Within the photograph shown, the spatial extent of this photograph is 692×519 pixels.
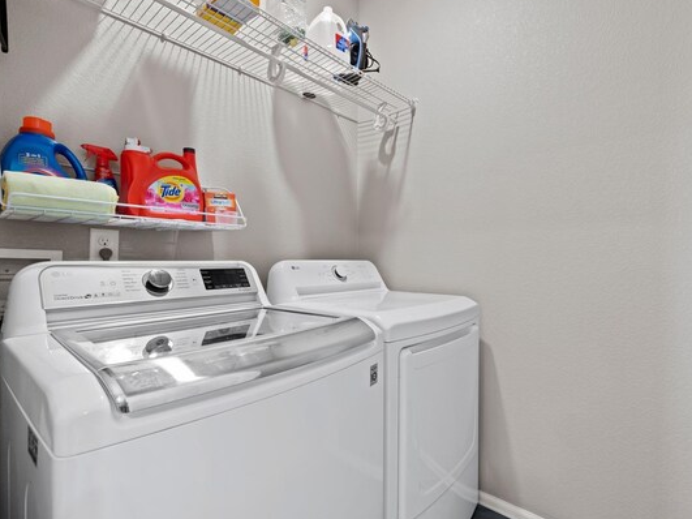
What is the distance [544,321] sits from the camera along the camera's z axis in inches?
59.9

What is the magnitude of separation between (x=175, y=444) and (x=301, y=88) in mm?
1651

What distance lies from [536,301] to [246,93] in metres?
1.53

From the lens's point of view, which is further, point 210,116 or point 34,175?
point 210,116

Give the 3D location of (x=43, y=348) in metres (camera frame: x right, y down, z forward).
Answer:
(-0.61, 0.18, 0.81)

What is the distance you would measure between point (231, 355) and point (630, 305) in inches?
54.2

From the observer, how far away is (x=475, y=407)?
1.55 meters

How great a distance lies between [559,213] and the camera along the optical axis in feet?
4.86

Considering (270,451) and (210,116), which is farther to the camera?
(210,116)

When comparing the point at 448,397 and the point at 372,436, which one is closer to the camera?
the point at 372,436

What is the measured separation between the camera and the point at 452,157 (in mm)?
1801

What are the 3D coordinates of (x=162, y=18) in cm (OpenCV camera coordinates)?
(-65, -85, 139)

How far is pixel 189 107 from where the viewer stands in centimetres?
150

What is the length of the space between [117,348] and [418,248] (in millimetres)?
1395

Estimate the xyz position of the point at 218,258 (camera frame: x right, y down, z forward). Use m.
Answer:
(-0.51, 0.00, 1.58)

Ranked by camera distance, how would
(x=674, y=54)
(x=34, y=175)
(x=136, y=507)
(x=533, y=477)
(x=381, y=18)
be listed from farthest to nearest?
(x=381, y=18) > (x=533, y=477) > (x=674, y=54) > (x=34, y=175) > (x=136, y=507)

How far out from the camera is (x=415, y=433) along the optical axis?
3.87ft

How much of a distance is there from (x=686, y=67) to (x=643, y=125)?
0.69ft

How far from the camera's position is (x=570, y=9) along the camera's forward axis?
1.46 meters

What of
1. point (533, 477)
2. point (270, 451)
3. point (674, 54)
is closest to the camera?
point (270, 451)

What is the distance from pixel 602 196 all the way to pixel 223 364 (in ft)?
4.72

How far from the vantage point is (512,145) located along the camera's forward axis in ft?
5.28

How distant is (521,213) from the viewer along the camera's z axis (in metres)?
1.58
